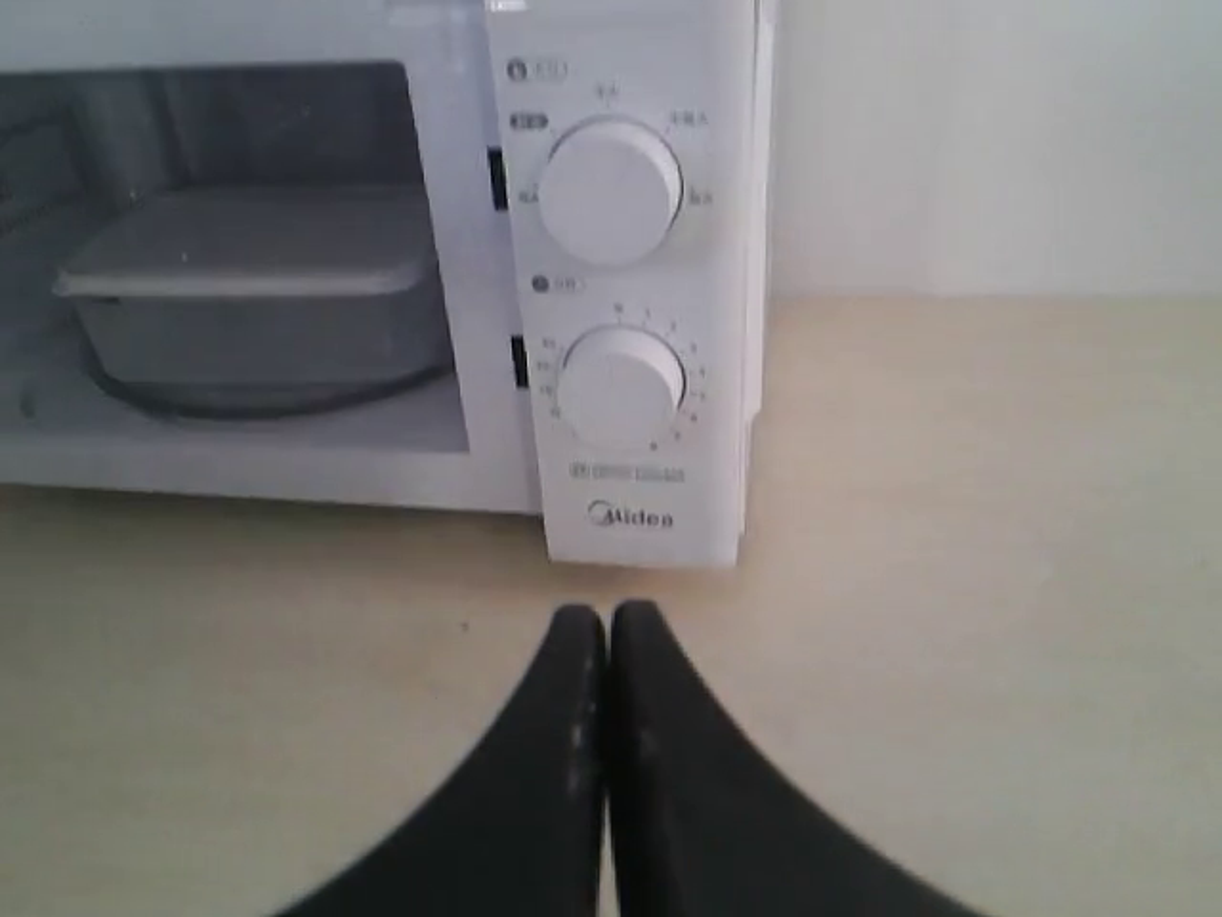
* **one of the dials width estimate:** 44 mm
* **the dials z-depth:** 297 mm
